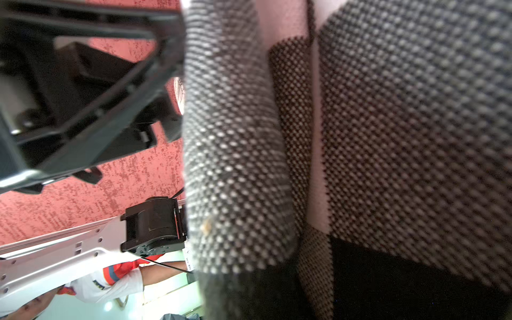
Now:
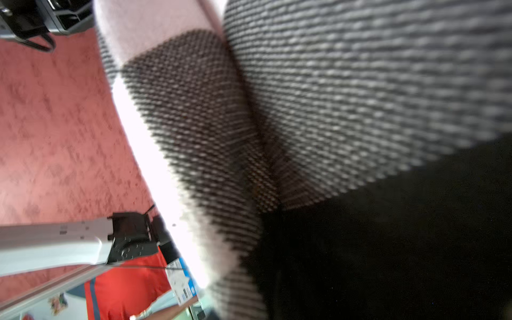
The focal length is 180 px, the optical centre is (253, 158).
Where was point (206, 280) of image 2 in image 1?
moved
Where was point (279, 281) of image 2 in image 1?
moved
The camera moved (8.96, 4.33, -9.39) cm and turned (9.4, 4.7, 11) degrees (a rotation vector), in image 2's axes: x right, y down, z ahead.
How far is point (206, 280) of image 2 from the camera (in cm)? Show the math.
Same point in image 1: it moved, so can't triangulate
Estimated depth ≈ 6.1 cm
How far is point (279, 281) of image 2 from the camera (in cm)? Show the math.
Same point in image 1: it moved, so can't triangulate
Estimated depth ≈ 6.3 cm
